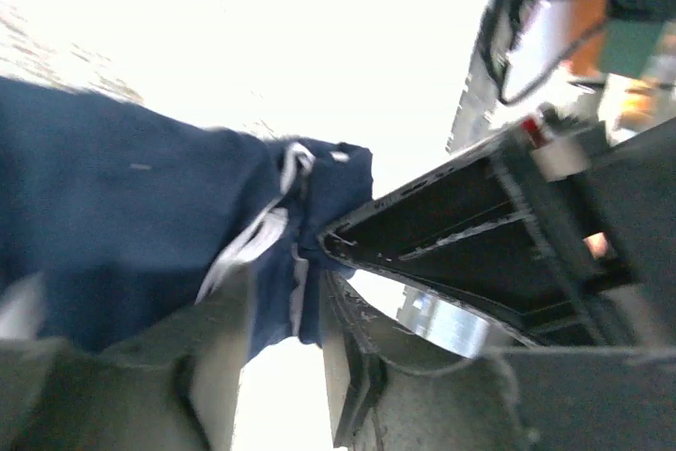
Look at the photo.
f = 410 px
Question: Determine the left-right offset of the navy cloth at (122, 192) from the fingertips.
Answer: My estimate is 0.042 meters to the left.

